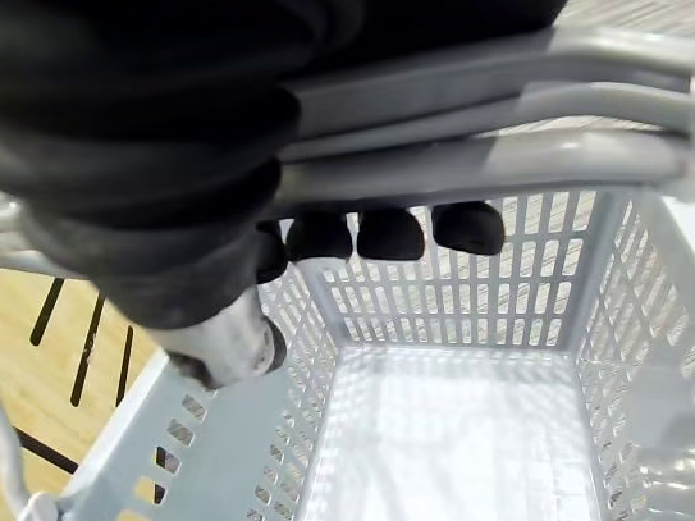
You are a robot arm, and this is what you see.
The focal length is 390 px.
Would the basket handle near (517,165) be farther from the viewpoint than point (616,293)? No
Would point (263,257) be farther from the viewpoint than point (562,81)? Yes
Would point (339,402) be farther from the viewpoint than point (177,310)? Yes
